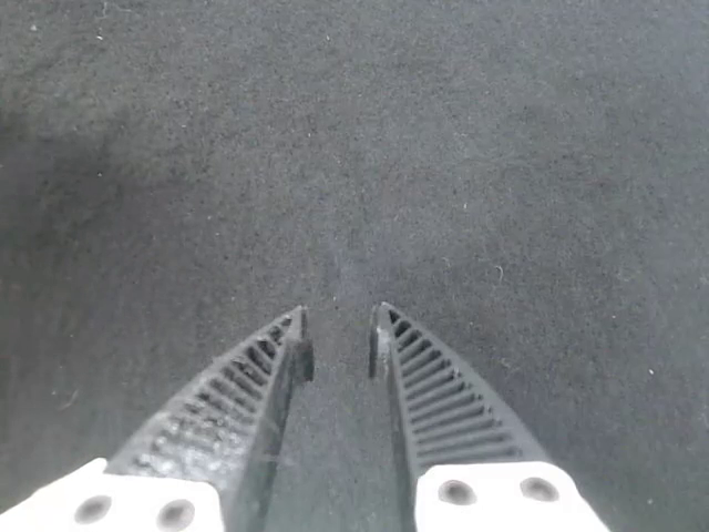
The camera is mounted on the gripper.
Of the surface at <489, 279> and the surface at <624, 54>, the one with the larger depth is the surface at <624, 54>.
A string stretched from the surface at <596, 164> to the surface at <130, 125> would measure 17.4 cm.
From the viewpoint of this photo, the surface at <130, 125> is 19.2 cm away.
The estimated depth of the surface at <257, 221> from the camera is 17.9 cm.
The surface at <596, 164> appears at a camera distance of 18.4 cm.
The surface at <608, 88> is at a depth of 19.3 cm.
